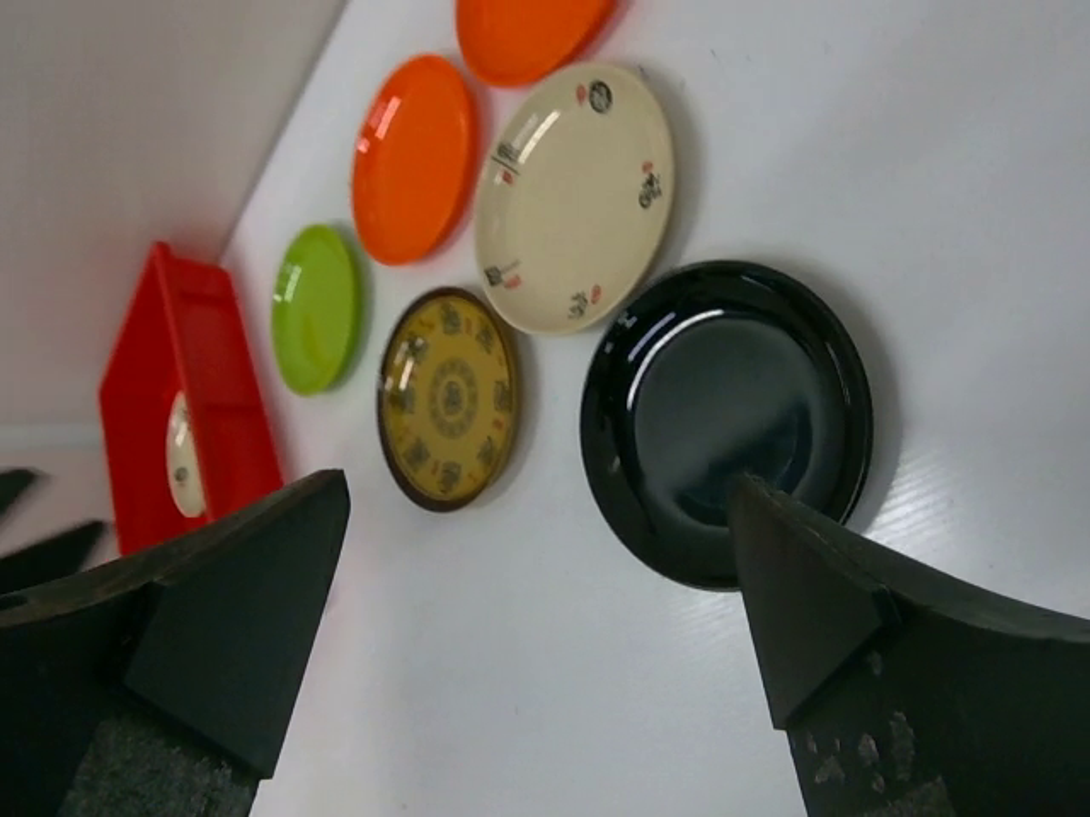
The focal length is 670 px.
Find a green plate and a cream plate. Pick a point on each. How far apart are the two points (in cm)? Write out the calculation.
Green plate: at (315, 298), depth ~ 59.3 cm
Cream plate: at (576, 177), depth ~ 38.5 cm
Difference across the image ~ 23.0 cm
Depth difference = 59.3 - 38.5 = 20.8 cm
Straight-line distance = sqrt(difference across the image**2 + depth difference**2) = sqrt(23.0**2 + 20.8**2) = 31.0 cm
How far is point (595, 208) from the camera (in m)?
0.375
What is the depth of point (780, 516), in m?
0.116
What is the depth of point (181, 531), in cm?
80.6
